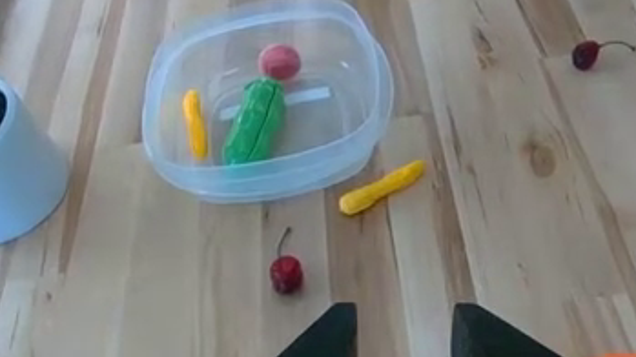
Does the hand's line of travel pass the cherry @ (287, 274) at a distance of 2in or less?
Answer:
no
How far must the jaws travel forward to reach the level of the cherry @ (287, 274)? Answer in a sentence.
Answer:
In the pointing direction, the distance still to close between the jaws and the cherry @ (287, 274) is 0.239m.
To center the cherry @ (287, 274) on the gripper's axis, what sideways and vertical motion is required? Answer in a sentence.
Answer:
The alignment correction needed for the cherry @ (287, 274) in the gripper's own frame is 0.057m left and 0.094m down.
